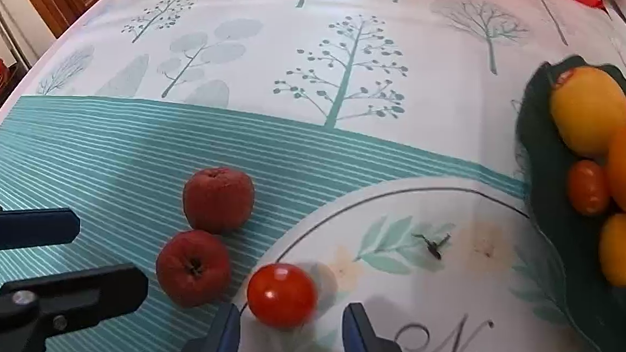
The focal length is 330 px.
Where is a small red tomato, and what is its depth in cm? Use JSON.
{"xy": [281, 293], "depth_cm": 12.3}
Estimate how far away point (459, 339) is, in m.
0.124
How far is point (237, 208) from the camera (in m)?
0.144
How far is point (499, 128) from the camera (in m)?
0.164
